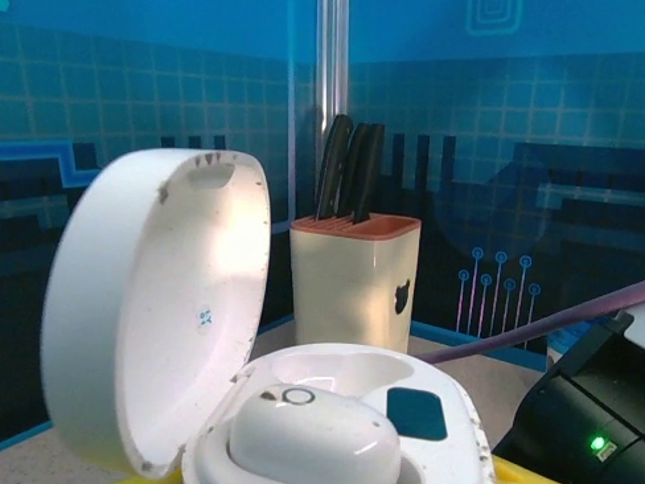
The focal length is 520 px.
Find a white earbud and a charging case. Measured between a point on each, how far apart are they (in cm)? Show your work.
White earbud: pixel (317, 441), depth ≈ 5.7 cm
Charging case: pixel (153, 304), depth ≈ 6.8 cm
Offset across the image ≈ 2.6 cm
Depth offset = 6.8 - 5.7 = 1.1 cm
Distance = √(offset across the image² + depth offset²) = √(2.6² + 1.1²) = 2.8 cm
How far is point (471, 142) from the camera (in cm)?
75.2
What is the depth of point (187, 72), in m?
0.645
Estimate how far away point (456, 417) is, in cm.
7.3
